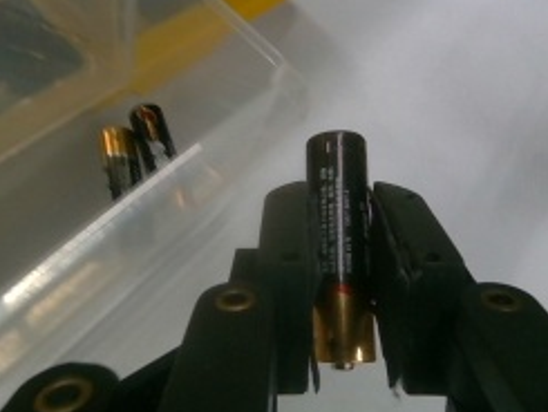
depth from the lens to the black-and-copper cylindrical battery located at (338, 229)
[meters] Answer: Roughly 0.100 m.
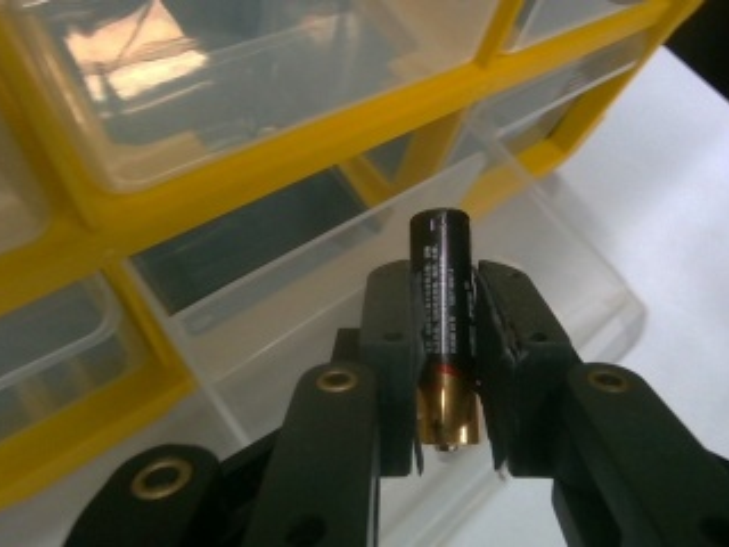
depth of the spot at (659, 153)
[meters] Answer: Roughly 0.342 m.
